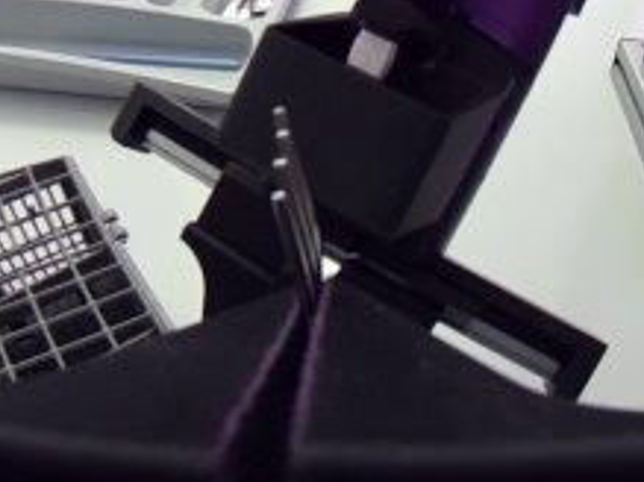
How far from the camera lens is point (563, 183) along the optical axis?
44.5cm

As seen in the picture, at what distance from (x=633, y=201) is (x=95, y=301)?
0.36 meters

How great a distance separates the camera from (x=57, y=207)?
0.942 ft

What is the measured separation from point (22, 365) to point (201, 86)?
286 mm

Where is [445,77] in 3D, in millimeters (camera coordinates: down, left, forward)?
(-39, -30, 154)

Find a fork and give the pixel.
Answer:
(283, 189)

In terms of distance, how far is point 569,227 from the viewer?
42.2cm

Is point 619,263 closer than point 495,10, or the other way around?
point 495,10

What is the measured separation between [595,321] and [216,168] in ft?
0.89

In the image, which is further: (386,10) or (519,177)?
(519,177)

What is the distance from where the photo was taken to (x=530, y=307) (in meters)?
0.18

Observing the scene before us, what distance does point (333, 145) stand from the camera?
0.12 meters

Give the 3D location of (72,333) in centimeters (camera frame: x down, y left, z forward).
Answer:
(3.9, 9.7, 24.7)

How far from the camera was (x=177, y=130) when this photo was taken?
204 millimetres

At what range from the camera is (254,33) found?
51.2 cm

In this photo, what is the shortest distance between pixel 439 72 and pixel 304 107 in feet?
0.15

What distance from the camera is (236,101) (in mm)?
129
